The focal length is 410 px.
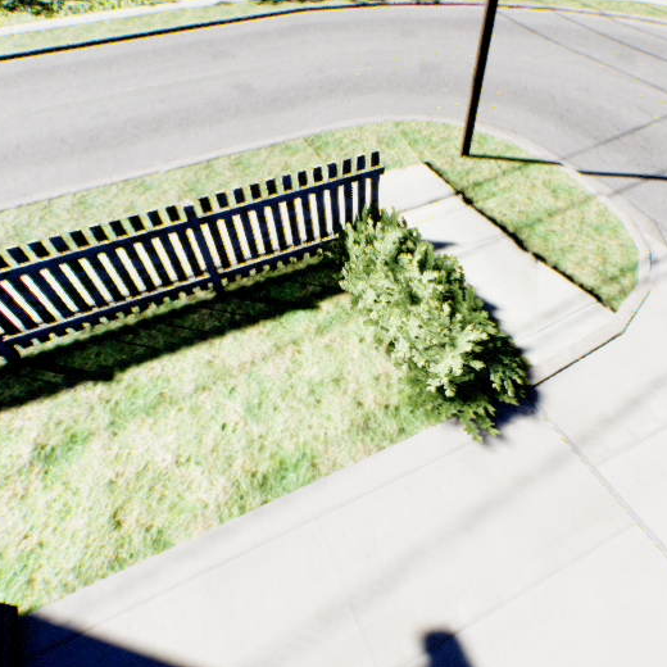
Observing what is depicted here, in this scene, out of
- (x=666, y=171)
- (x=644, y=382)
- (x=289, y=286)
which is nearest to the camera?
(x=644, y=382)

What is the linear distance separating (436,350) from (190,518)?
285 centimetres

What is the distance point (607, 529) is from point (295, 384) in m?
3.23

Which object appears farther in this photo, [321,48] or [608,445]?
[321,48]

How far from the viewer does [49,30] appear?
1428 centimetres

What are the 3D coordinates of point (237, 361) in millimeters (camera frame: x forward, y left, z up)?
(4833, 1103, -343)

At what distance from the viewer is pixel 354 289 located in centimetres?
503

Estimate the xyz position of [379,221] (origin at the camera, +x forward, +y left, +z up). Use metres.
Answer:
(5.44, -0.61, 1.43)

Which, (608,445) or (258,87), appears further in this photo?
(258,87)

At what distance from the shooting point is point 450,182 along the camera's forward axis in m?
6.93

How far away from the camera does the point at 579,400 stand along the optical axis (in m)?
4.13

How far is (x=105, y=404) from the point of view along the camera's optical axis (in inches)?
179

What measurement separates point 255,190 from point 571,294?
13.2 feet

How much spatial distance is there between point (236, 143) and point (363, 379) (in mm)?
6288

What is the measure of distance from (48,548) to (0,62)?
587 inches

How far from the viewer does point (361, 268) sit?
4856 millimetres

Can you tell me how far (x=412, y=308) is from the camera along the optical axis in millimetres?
4581

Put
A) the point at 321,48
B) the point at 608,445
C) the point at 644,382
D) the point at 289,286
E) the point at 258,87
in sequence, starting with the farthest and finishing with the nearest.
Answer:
the point at 321,48 > the point at 258,87 > the point at 289,286 > the point at 644,382 > the point at 608,445

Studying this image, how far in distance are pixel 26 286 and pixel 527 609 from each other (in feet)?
18.7

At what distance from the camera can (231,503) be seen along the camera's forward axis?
3.71 meters

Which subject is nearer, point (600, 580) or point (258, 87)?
point (600, 580)

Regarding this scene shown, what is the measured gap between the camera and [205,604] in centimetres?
317

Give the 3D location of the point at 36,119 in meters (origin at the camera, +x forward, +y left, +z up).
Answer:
(9.82, 6.55, 4.67)
